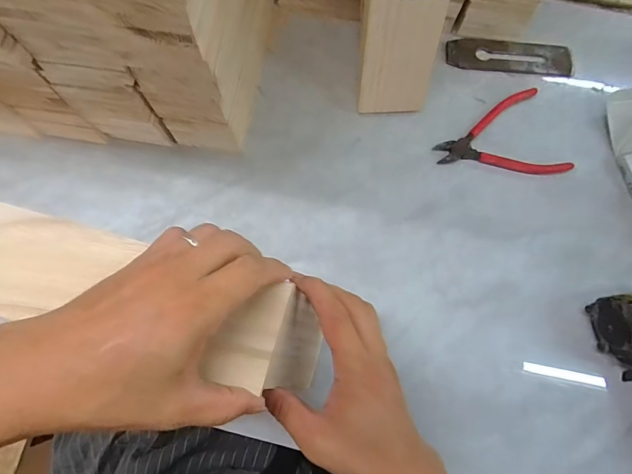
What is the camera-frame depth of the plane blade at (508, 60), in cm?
46.8
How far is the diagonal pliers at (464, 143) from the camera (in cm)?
43.0
